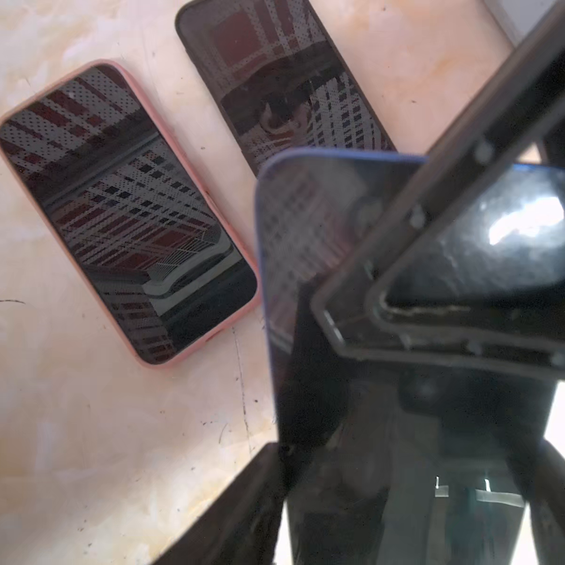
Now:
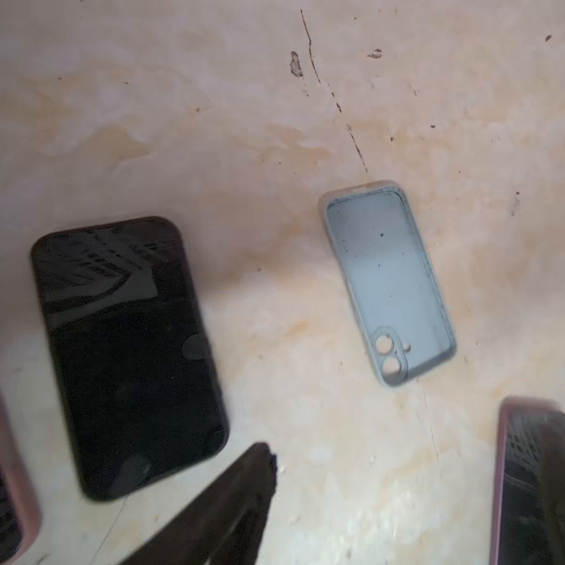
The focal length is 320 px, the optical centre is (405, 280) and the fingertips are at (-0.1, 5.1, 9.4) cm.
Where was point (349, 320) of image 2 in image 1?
[500, 45]
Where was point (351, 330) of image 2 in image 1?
[503, 55]
